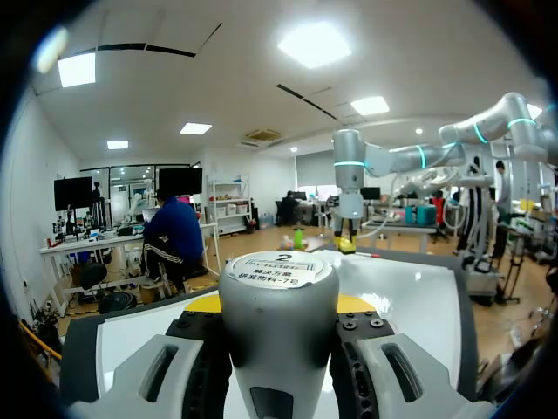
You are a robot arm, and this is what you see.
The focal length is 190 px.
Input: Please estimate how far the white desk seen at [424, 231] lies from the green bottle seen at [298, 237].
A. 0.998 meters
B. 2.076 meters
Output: B
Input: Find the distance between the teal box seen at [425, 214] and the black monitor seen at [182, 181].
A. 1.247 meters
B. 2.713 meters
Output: B
